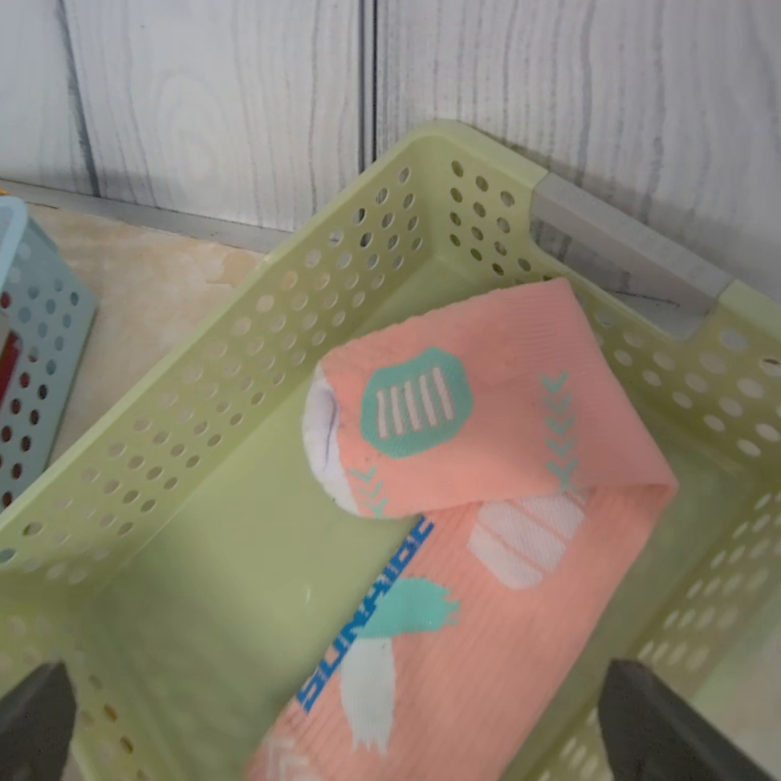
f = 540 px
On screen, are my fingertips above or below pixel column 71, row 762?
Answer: The fingertips appear above pixel column 71, row 762 in the picture.
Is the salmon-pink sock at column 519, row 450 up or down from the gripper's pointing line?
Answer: It's down.
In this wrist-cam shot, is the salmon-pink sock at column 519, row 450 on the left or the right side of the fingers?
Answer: My answer: right.
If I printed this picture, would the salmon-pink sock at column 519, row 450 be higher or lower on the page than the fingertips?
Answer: The salmon-pink sock at column 519, row 450 is higher in the picture.
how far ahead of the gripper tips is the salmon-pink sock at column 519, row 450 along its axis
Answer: 121 mm along the approach axis.
